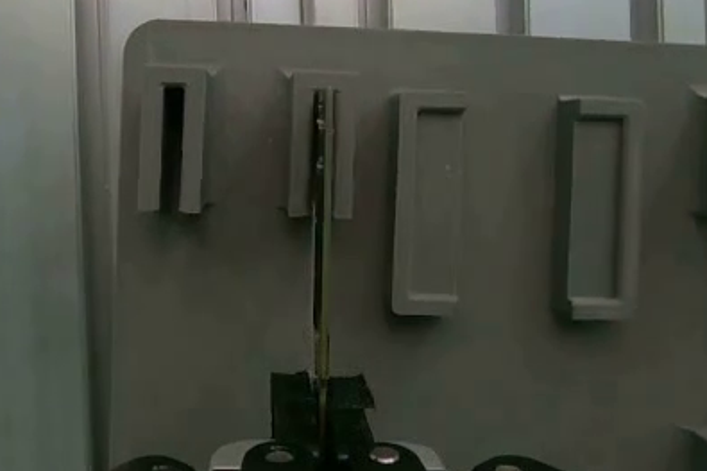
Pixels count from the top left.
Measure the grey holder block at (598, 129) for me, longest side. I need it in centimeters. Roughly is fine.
roughly 6 centimeters
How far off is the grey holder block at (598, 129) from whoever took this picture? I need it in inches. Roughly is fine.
roughly 7 inches
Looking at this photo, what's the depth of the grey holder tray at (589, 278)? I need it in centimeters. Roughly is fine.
roughly 19 centimeters
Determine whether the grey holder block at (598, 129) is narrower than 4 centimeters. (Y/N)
Y
